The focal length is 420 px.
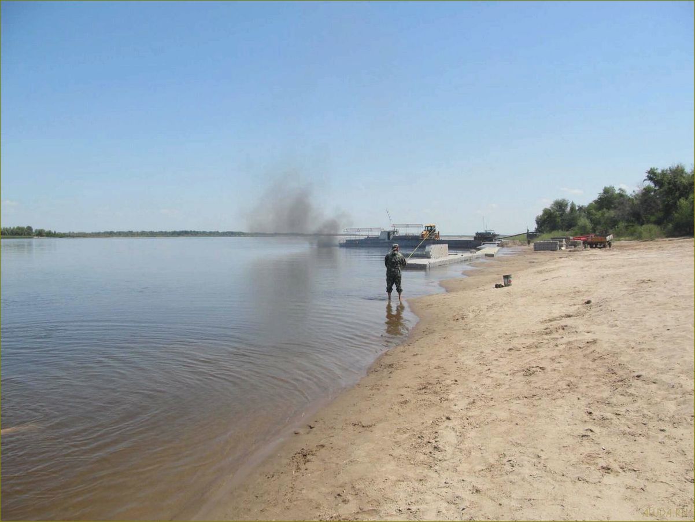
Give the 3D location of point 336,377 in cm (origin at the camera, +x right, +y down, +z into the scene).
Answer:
(-24, 244, 880)

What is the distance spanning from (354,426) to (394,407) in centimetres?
78

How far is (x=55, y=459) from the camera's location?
5668 millimetres

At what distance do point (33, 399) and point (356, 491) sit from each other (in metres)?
6.95

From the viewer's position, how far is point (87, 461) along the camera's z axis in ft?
18.4

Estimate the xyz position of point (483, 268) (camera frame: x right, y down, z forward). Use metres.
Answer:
(10.62, 0.61, 32.59)

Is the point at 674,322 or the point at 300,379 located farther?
the point at 300,379

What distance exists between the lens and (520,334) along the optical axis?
8.84m

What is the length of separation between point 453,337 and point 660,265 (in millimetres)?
6836

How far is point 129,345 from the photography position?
11.9 meters

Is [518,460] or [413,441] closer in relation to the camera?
[518,460]

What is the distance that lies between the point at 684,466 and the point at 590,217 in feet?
254

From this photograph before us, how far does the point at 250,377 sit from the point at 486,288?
12491 millimetres

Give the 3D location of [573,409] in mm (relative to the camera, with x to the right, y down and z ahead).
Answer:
(2764, 1811, 5102)

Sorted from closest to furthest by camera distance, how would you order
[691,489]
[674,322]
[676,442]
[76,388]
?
[691,489], [676,442], [674,322], [76,388]

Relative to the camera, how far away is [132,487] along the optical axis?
4.98m

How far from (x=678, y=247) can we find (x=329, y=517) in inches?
1032

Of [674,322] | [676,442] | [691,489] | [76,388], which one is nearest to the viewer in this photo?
[691,489]

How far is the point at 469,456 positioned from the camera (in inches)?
179

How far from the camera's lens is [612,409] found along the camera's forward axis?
4.89 meters

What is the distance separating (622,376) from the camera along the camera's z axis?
553cm

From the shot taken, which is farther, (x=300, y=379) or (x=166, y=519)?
(x=300, y=379)

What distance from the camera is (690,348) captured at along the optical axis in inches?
221
